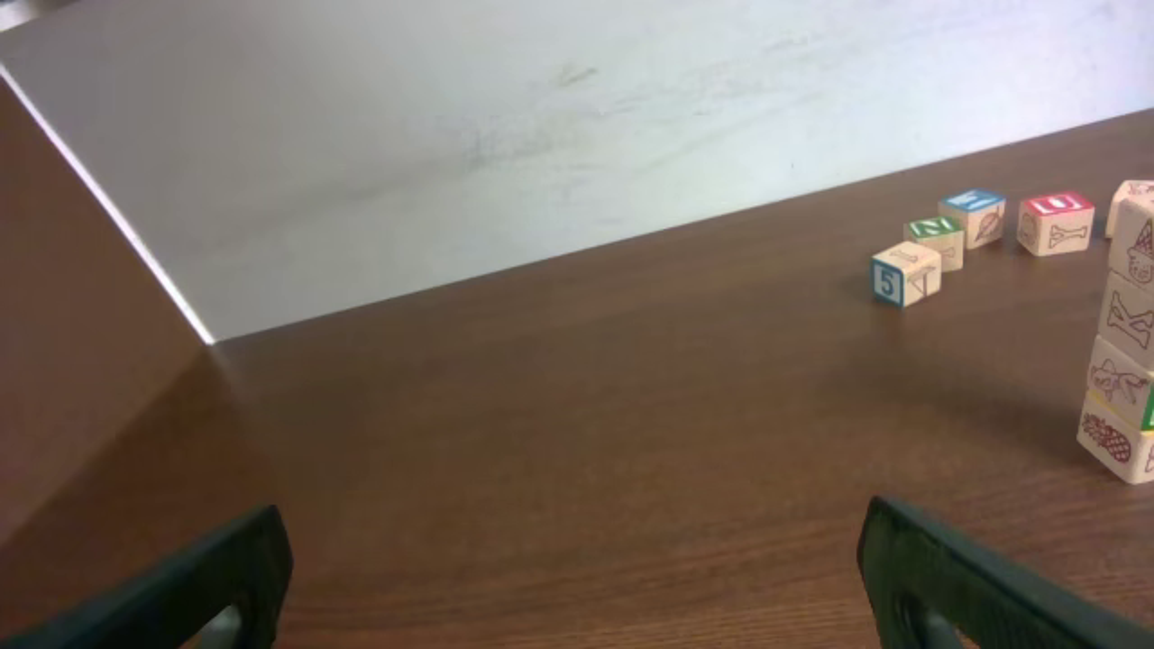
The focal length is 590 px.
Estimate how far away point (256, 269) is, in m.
0.687
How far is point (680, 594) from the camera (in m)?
0.263
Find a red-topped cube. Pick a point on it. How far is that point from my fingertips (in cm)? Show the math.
Where the fingertips would meet: pixel (572, 532), depth ≈ 9.5 cm
Red-topped cube: pixel (1055, 215), depth ≈ 37.9 cm
Forward = object depth - fingertip depth = 37.9 - 9.5 = 28.4 cm
Right of the fingertips ≈ 31.3 cm
Down from the fingertips ≈ -10.6 cm
Total distance = √(forward² + right² + down²) = √(28.4² + 31.3² + (-10.6)²) = 43.6 cm
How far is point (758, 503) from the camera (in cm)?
29.1
